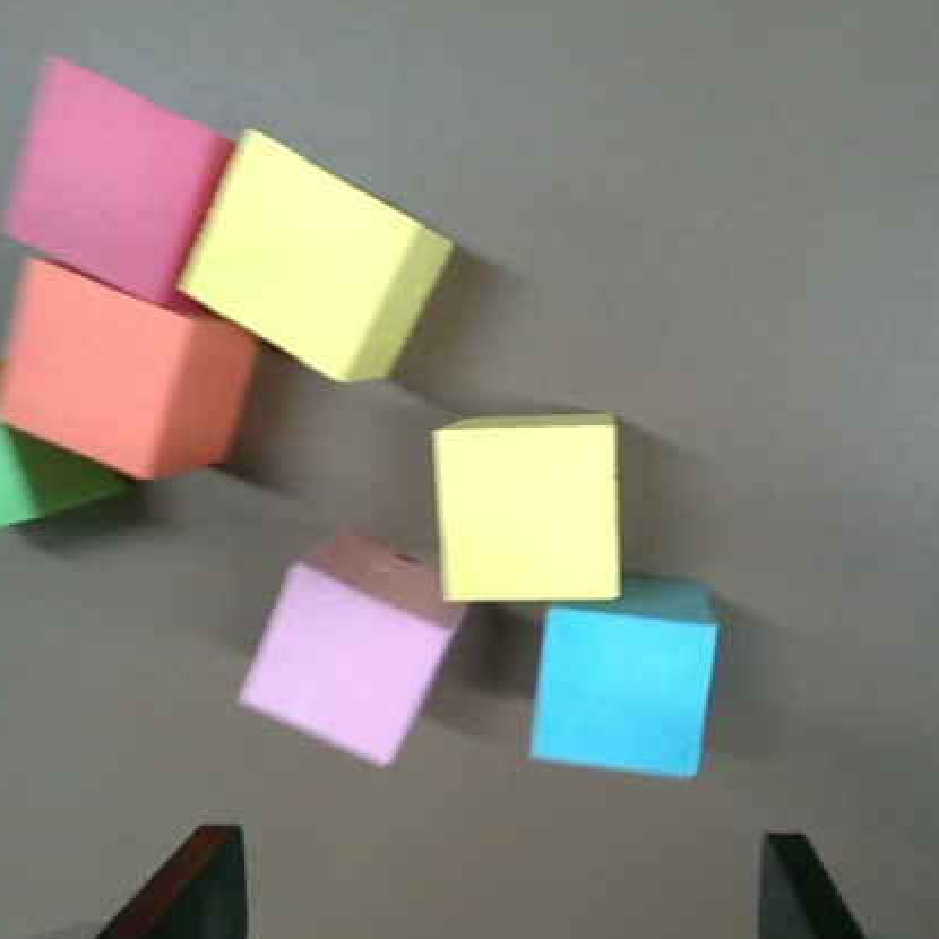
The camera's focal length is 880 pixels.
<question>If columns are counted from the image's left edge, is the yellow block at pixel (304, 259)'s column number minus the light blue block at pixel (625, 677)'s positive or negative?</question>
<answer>negative</answer>
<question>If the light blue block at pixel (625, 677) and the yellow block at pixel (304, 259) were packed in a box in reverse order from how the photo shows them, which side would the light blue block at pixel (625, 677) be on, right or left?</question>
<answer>left</answer>
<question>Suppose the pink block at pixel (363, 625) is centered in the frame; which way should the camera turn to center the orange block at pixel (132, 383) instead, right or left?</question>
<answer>left</answer>
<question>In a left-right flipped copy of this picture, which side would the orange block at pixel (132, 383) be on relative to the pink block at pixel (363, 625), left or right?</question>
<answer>right</answer>
